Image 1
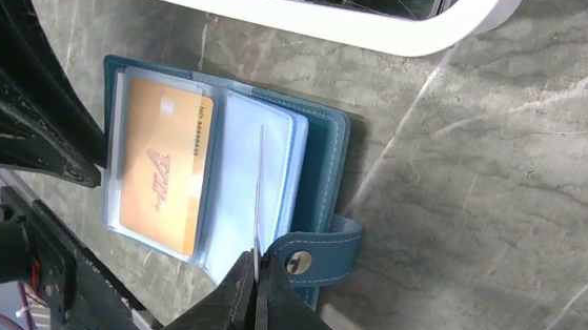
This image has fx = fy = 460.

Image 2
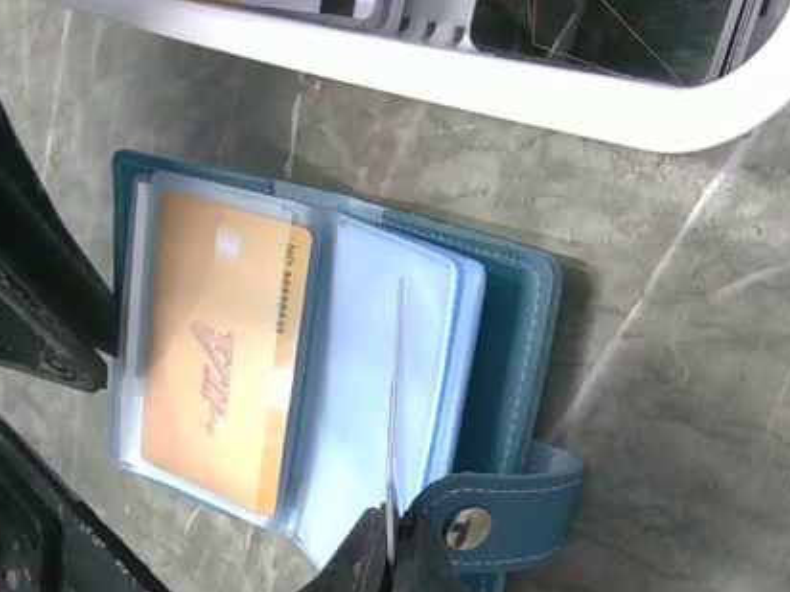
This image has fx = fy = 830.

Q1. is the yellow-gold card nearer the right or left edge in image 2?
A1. left

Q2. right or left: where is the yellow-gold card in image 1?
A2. left

